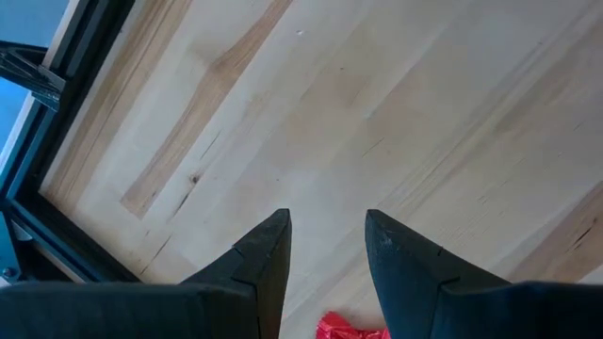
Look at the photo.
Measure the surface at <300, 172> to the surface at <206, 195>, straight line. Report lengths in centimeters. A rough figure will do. 8 centimetres
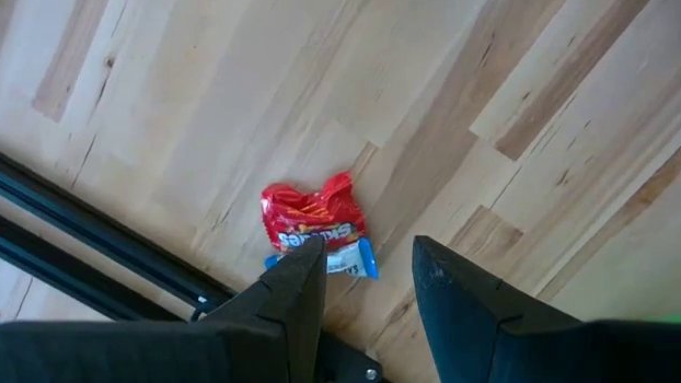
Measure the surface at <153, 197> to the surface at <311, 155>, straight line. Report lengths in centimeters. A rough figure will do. 14 centimetres
